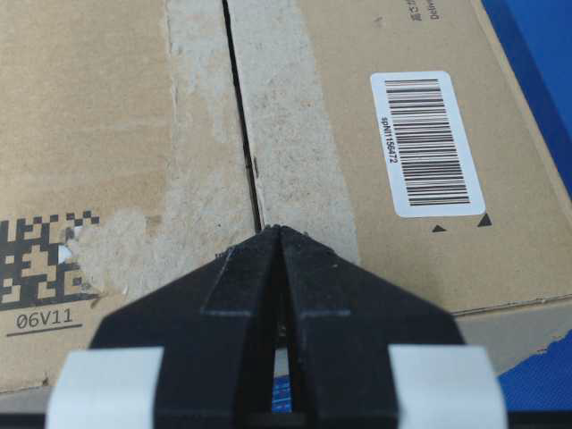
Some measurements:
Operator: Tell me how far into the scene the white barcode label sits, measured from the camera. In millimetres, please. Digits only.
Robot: 180
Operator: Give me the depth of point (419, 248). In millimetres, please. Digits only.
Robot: 163
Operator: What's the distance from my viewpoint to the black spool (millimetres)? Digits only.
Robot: not in view
